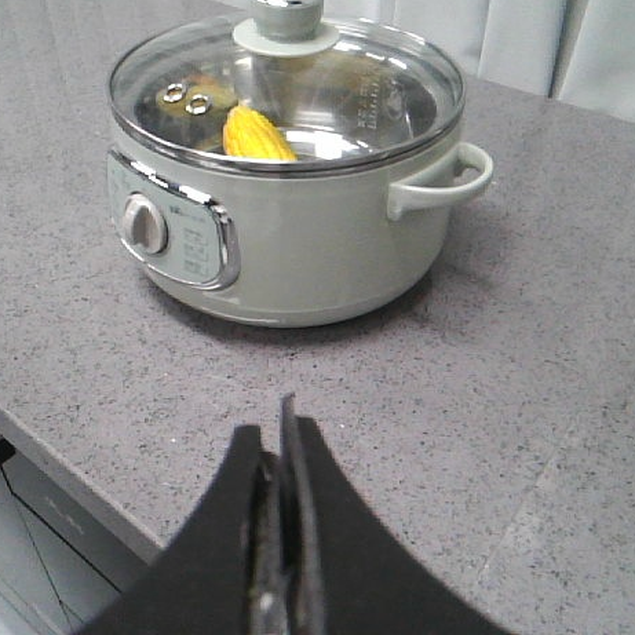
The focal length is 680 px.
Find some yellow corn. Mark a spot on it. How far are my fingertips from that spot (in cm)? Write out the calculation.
Where the fingertips would meet: at (281, 474), depth ~ 11.7 cm
Yellow corn: at (258, 135), depth ~ 49.5 cm
Forward = object depth - fingertip depth = 49.5 - 11.7 = 37.8 cm
Right of the fingertips ~ -0.7 cm
Down from the fingertips ~ -14.3 cm
Straight-line distance = sqrt(forward**2 + right**2 + down**2) = sqrt(37.8**2 + (-0.7)**2 + (-14.3)**2) = 40.4 cm
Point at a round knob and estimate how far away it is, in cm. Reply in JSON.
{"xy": [285, 7], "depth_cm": 41.2}
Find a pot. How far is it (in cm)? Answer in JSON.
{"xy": [283, 237], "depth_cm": 39.5}
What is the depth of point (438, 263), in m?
0.53
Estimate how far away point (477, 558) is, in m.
0.35
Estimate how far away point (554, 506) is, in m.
0.37
